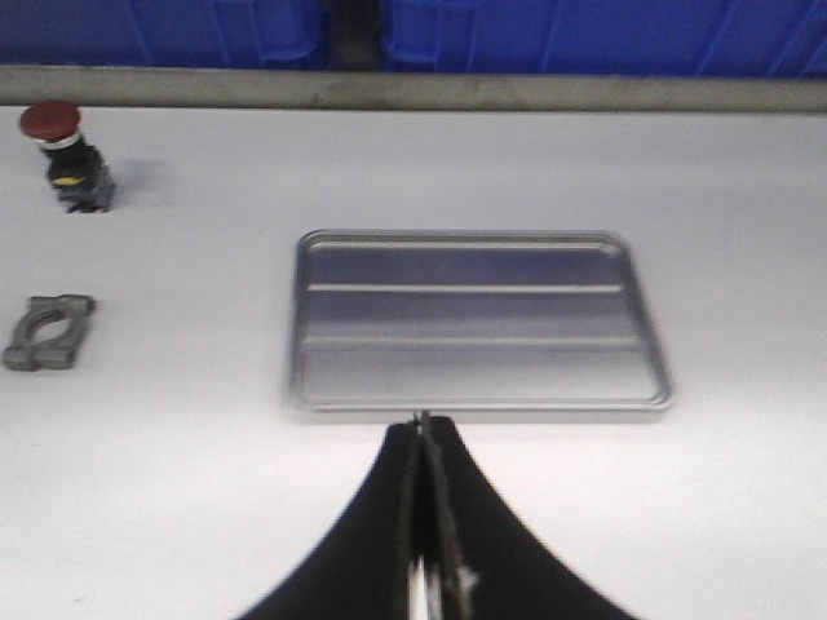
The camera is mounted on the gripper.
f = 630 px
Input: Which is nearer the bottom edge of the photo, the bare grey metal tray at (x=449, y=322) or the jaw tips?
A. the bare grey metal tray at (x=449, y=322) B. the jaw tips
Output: B
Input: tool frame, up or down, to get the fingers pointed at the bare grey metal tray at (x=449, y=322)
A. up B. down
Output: B
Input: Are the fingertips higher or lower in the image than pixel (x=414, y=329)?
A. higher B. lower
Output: B
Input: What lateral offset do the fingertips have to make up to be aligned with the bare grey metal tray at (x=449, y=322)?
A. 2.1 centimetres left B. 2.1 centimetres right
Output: B
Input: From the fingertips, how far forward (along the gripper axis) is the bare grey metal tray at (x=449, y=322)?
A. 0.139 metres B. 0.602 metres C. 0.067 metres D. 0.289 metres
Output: D
